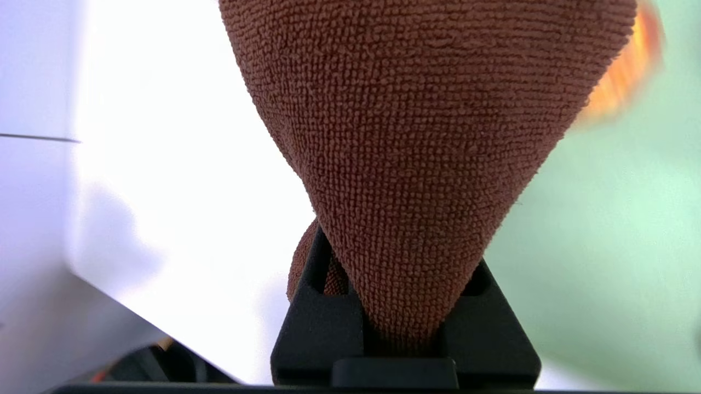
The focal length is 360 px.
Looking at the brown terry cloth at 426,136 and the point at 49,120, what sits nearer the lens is the brown terry cloth at 426,136.
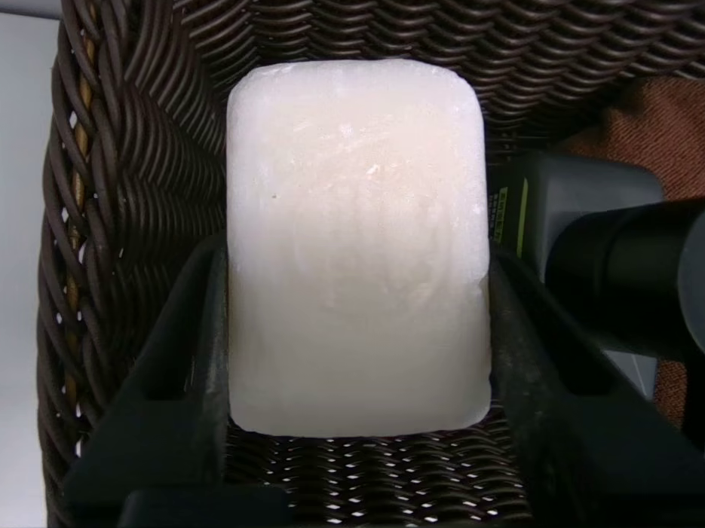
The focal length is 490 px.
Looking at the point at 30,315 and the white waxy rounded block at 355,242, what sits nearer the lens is the white waxy rounded block at 355,242.
